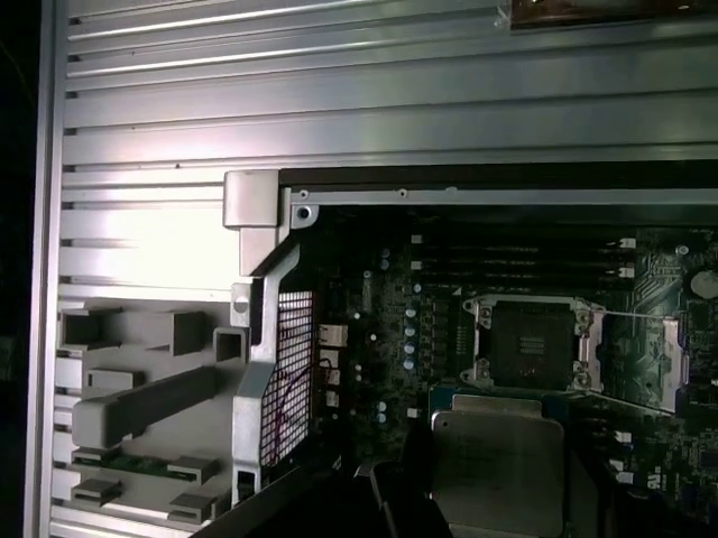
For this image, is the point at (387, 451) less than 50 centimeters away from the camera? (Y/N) Y
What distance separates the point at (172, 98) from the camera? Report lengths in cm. Estimated at 44.3 centimeters.
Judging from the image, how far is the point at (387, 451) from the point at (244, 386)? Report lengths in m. They're about 0.175 meters apart.
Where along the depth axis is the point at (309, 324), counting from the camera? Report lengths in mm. The depth is 327 millimeters.
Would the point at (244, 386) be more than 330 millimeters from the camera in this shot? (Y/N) N
